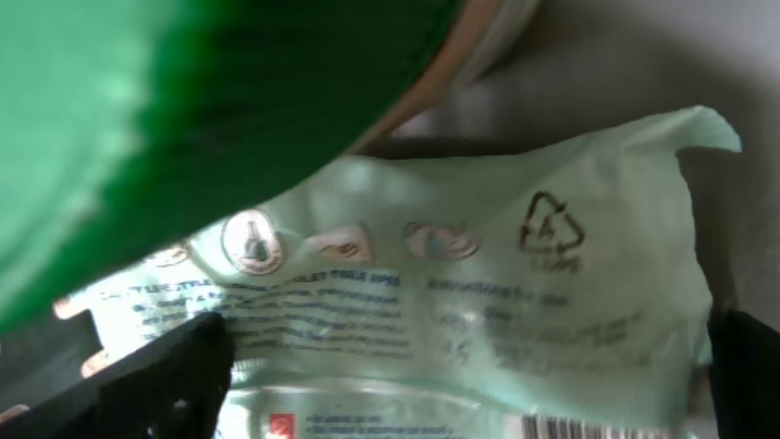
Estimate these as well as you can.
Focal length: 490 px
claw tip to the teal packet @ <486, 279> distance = 26 millimetres
